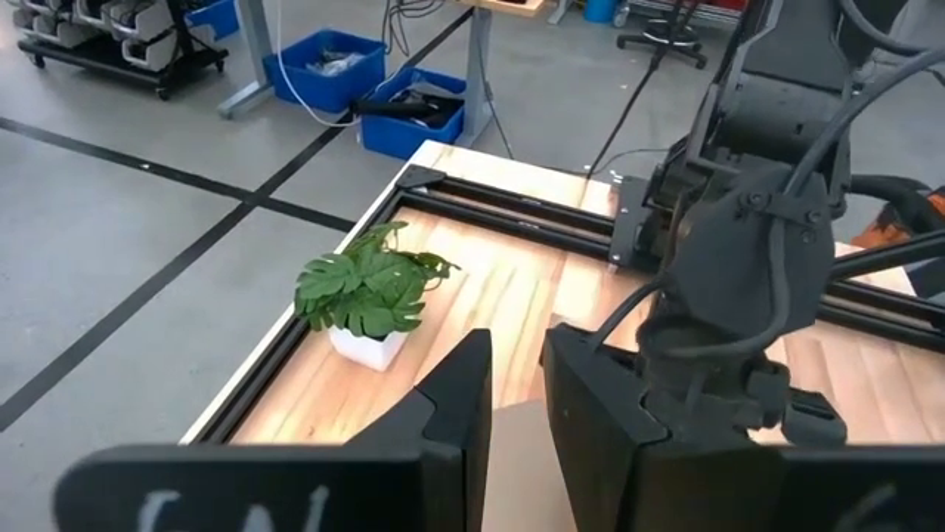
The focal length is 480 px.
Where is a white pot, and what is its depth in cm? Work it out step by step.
Position in the image: (362, 349)
Edge pixels: (334, 346), (397, 352)
Apparent size = √((397 - 334)² + (352 - 346)²) = 63 px
Real size ≈ 6.4 cm
Distance from the camera = focal length × real size / apparent size = 480 × 6.4 / 63 = 48.8 cm
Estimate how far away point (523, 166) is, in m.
0.792
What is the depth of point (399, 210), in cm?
68.8
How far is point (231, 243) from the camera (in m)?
1.806
